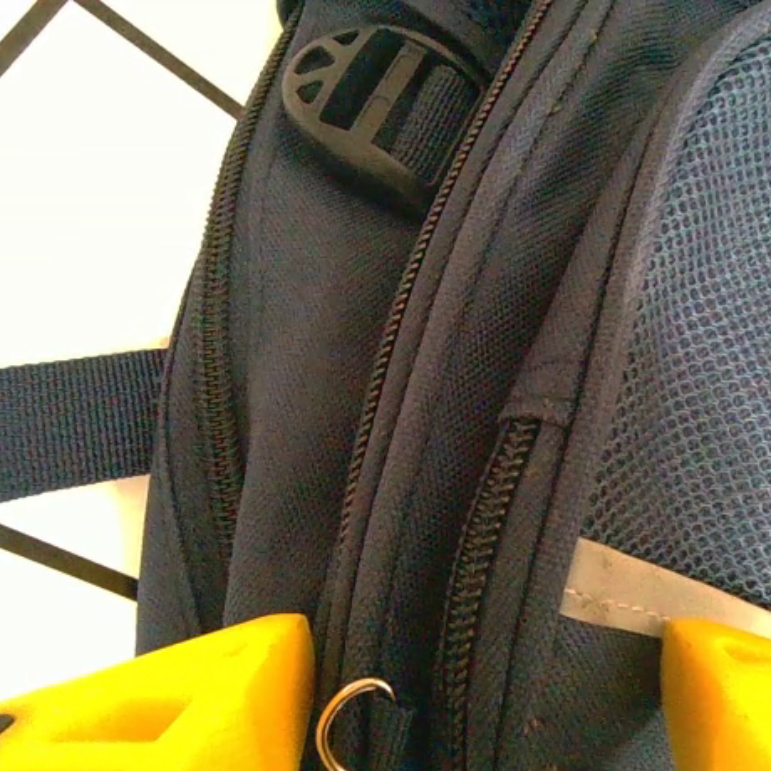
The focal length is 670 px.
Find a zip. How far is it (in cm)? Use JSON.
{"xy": [483, 532], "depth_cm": 8.8}
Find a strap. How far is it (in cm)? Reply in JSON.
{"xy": [36, 428], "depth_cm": 12.4}
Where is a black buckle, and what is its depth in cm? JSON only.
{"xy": [356, 82], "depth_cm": 12.2}
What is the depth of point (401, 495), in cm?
9.0
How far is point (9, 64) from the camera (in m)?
0.127
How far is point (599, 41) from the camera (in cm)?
10.2
